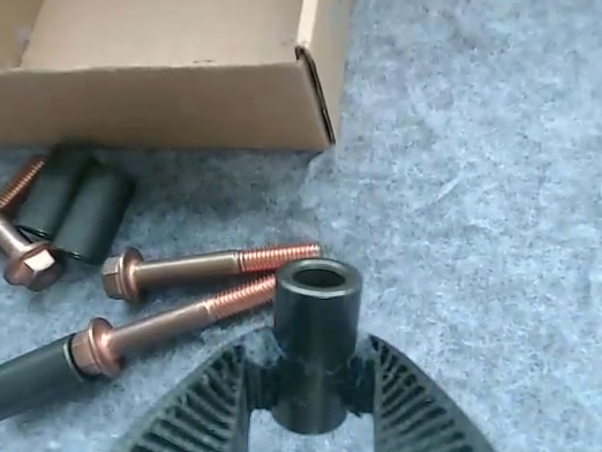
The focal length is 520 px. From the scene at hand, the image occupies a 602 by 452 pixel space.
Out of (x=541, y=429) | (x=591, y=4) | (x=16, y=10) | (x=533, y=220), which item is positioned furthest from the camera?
(x=16, y=10)

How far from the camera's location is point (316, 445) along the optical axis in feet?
0.530

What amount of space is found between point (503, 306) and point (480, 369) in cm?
2.2

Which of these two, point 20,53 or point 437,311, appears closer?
point 437,311

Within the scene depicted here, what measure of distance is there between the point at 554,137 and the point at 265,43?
0.121m

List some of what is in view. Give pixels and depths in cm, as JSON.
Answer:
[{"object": "upright sleeve", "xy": [317, 302], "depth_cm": 10.2}]

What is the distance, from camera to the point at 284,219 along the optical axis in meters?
0.193

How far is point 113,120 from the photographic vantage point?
19.8 cm

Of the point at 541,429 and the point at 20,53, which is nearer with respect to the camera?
the point at 541,429

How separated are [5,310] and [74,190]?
5.2cm

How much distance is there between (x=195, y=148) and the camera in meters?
0.212

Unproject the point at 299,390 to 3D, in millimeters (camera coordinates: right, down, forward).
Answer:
(0, 35, 110)

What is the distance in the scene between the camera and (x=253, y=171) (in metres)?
0.203

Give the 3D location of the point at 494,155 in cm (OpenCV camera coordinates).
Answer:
(7.0, -2.6, 18.4)

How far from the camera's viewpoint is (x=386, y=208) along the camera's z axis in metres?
0.186

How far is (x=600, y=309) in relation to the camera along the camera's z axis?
0.158 metres

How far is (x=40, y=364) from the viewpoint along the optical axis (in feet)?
0.573

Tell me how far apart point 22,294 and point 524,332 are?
181 mm
